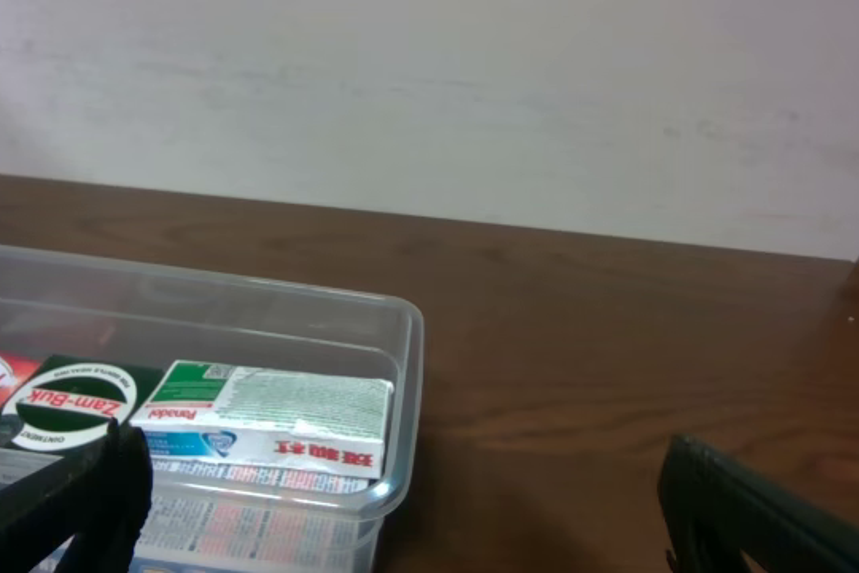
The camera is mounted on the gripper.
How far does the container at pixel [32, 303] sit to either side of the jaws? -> Something like 21.4 centimetres to the left.
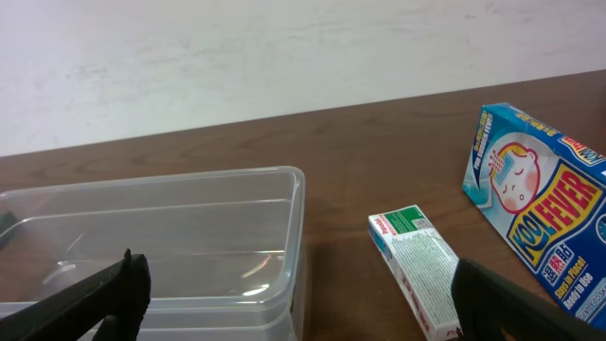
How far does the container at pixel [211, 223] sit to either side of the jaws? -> Something like 8.8 centimetres to the left.
